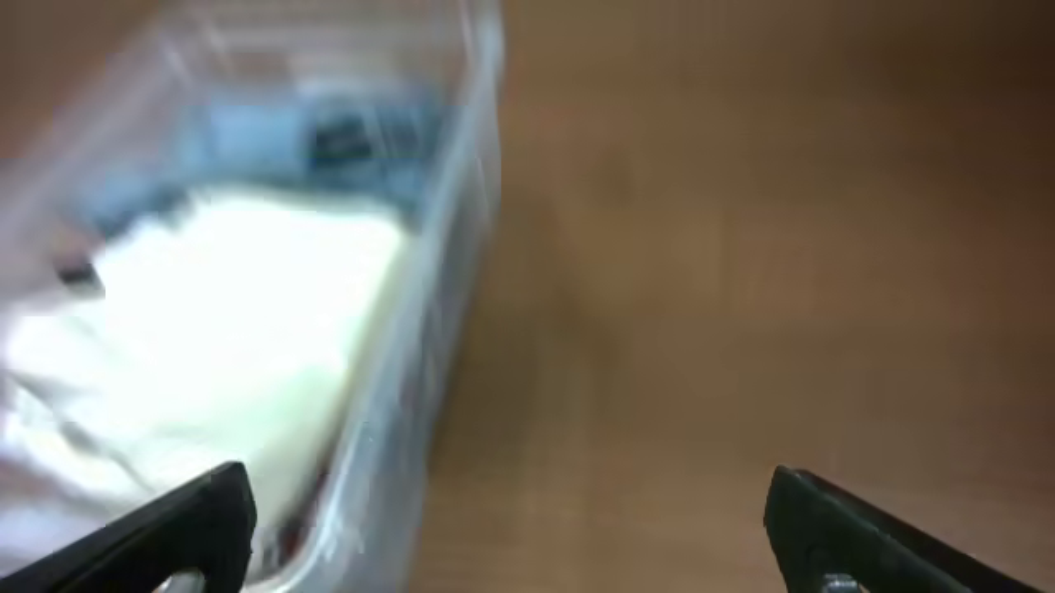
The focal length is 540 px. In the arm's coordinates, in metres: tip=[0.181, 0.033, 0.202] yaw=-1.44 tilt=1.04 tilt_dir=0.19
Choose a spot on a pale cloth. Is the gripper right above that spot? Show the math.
Pale cloth: pixel (229, 328)
Going straight down, the gripper lands: below the image
Error right in the image ≈ -0.172 m
Error up in the image ≈ 0.123 m
Image right, in the arm's axes = (cos(yaw), sin(yaw)) = (cos(-1.44), sin(-1.44)) = (0.130, -0.991)
Image up, in the arm's axes = (-sin(yaw), cos(yaw)) = (0.991, 0.130)
Move = error right * image right + error up * image up = -0.172 * (0.130, -0.991) + 0.123 * (0.991, 0.130) = (0.100, 0.186) m
Goal = tip + move = (0.181, 0.033) + (0.100, 0.186) = (0.281, 0.219) m
Length of the move = sqrt(0.100^2 + 0.186^2) = 0.211 m
Lined up (within 0.02 m)? 0.211 >= 0.02, so no
